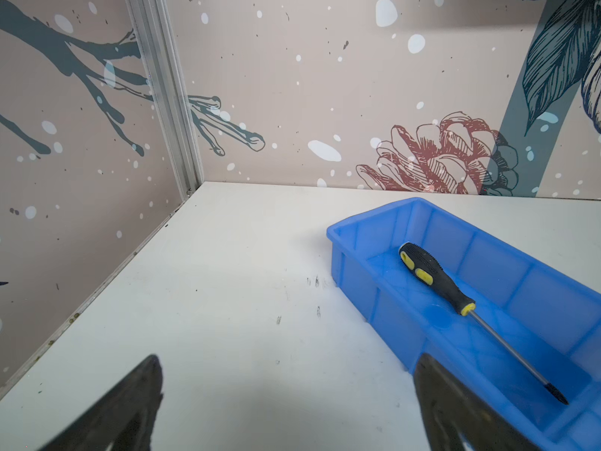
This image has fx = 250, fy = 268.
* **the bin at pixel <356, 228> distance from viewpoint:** 27 cm
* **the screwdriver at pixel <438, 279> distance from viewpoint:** 25 cm
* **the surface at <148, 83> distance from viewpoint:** 40 cm
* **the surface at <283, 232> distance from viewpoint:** 35 cm
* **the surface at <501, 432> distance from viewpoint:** 6 cm
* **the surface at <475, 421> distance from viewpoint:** 7 cm
